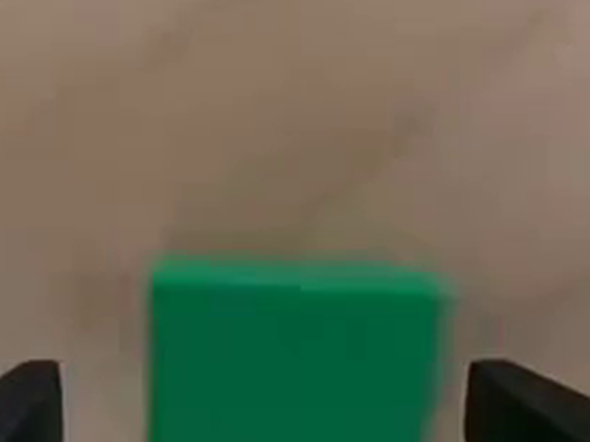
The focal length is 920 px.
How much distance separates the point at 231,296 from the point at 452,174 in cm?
3.2

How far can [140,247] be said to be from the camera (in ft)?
0.364

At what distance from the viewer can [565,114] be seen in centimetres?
11.0

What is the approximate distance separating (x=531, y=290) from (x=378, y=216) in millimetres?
22

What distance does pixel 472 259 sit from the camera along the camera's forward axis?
11.6 cm

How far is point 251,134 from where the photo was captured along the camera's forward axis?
0.350ft

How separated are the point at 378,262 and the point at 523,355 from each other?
0.024 metres

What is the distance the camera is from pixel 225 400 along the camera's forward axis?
102mm

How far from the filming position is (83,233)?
0.359 ft

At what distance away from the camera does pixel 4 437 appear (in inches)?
3.12

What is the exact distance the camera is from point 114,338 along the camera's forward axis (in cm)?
11.6

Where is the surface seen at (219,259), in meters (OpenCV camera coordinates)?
(-0.010, 0.005, 0.112)

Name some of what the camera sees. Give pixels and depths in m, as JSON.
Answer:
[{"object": "green block", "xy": [290, 417], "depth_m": 0.103}]

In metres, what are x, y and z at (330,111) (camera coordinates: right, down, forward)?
(0.004, -0.012, 0.107)
